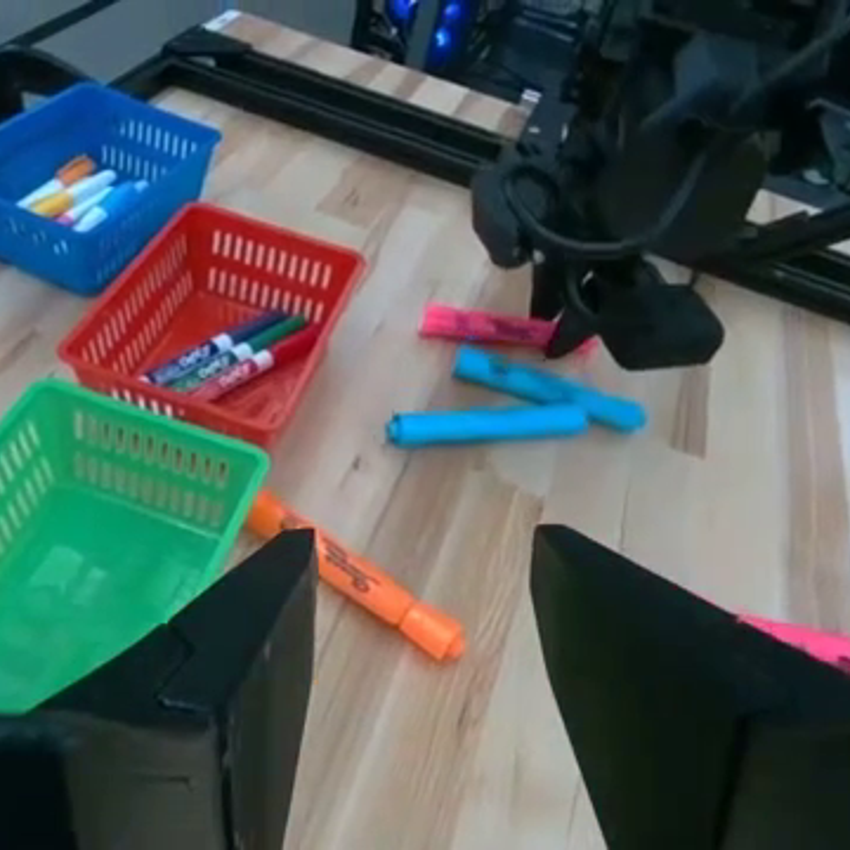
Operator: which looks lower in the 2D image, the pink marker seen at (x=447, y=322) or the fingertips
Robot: The fingertips.
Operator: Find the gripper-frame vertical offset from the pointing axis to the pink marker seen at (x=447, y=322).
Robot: 46 millimeters down.
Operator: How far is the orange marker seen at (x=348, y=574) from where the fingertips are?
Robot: ~247 millimeters.
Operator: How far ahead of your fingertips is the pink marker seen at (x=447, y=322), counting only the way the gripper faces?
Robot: ~391 millimeters.
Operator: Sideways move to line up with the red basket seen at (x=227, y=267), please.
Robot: 94 millimeters to the left.
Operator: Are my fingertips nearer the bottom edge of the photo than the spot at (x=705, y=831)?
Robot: No.
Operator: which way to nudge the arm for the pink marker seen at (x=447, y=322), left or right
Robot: Right.
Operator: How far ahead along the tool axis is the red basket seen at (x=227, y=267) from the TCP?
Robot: ~381 millimeters.
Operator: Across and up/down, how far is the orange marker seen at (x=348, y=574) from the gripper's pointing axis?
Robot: 17 millimeters to the left, 126 millimeters down.
